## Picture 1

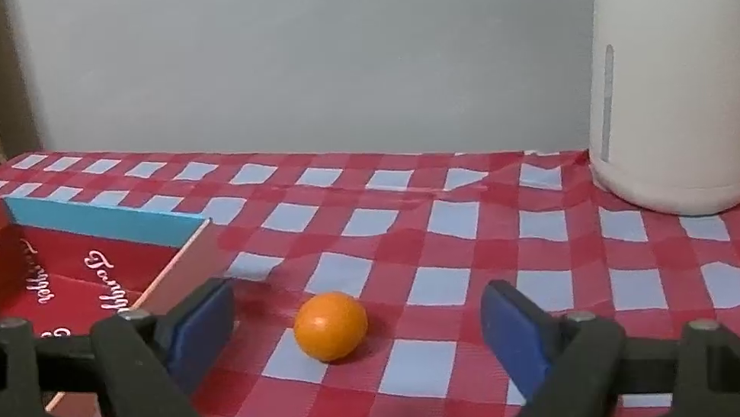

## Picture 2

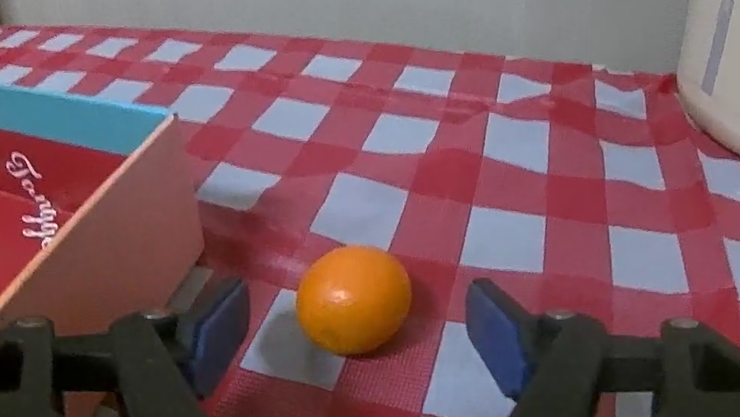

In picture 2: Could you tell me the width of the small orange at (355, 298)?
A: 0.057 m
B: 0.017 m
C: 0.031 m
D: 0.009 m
C
